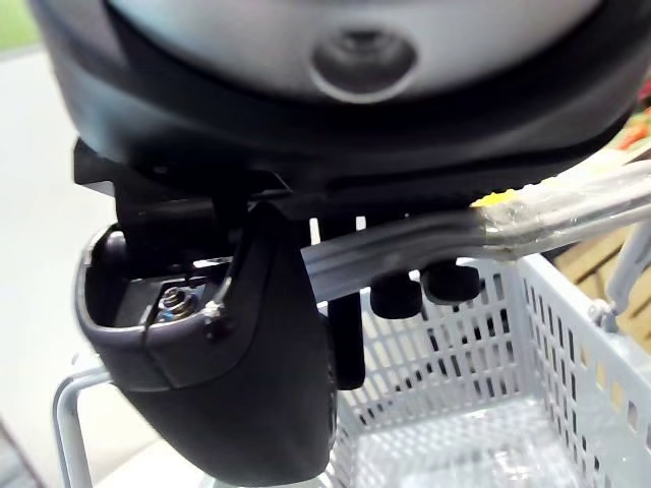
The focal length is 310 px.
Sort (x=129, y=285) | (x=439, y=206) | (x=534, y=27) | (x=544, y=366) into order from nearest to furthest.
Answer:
(x=534, y=27)
(x=129, y=285)
(x=439, y=206)
(x=544, y=366)

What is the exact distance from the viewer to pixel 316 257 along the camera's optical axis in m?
0.101

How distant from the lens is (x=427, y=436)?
1.138ft

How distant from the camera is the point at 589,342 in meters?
0.206

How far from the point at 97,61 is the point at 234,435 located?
0.068m

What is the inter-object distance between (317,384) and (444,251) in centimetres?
5.9

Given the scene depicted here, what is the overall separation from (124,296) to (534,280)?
0.292m

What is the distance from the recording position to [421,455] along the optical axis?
33.6 centimetres

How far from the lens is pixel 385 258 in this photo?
10.2 cm

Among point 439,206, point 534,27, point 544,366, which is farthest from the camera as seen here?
point 544,366

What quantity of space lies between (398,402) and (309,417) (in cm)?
32.5

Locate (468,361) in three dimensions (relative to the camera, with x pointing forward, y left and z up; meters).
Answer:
(0.345, -0.151, -0.126)

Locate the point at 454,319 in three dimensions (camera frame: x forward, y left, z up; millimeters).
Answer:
(340, -134, -78)

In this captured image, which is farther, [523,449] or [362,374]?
[523,449]

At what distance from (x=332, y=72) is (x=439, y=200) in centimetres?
5.7

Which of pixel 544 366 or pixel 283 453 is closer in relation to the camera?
pixel 283 453

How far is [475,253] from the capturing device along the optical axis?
0.104 m

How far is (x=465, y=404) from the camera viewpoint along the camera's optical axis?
34.7 centimetres

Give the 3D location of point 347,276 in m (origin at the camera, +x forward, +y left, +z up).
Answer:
(0.102, -0.005, -0.009)

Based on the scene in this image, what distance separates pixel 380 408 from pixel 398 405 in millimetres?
21

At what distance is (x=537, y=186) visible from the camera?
0.109 meters

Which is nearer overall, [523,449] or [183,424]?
[183,424]

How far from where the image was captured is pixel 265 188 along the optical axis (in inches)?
2.53
